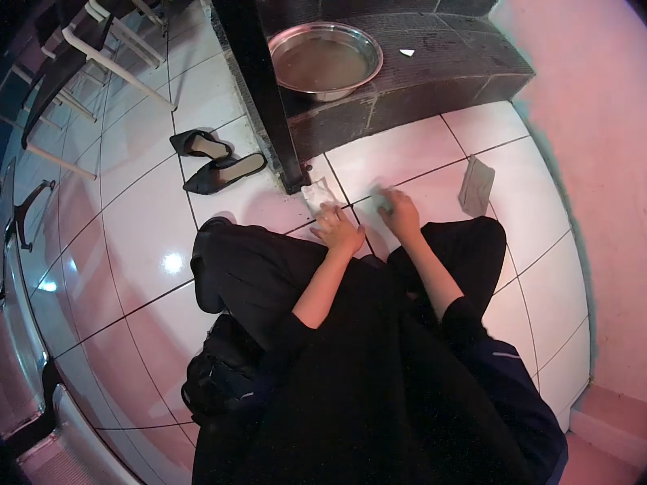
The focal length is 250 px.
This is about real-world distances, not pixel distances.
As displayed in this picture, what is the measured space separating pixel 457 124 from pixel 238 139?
2.196 feet

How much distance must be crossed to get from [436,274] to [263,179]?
479 mm

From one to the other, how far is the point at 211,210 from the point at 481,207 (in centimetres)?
75.6

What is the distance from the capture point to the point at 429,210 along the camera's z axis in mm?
617

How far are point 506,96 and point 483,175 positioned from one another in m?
0.412

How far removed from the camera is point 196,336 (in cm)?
55.8

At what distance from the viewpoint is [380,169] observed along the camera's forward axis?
62.8 centimetres

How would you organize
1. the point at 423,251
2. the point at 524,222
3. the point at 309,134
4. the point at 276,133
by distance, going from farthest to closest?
1. the point at 524,222
2. the point at 309,134
3. the point at 423,251
4. the point at 276,133

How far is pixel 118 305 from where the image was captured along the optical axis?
0.600m

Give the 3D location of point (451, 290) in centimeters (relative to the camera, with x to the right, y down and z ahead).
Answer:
(22.6, 8.5, 39.4)

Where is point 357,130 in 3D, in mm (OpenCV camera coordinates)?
(84, -288, 594)

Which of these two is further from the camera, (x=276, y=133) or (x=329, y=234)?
(x=329, y=234)

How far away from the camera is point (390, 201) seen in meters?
0.541

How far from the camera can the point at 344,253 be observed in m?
0.484

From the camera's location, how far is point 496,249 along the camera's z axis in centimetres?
46.9

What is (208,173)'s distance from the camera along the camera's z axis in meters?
0.610

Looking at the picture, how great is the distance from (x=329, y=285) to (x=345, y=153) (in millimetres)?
373

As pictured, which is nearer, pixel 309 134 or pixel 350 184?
pixel 309 134

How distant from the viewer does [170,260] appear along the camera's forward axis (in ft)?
1.947

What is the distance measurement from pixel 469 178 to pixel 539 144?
434mm

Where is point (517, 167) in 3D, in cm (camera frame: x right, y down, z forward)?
(64.4, -25.9, 62.0)

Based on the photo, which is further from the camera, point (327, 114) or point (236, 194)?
point (236, 194)

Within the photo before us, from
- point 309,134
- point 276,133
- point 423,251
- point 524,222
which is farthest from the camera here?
point 524,222
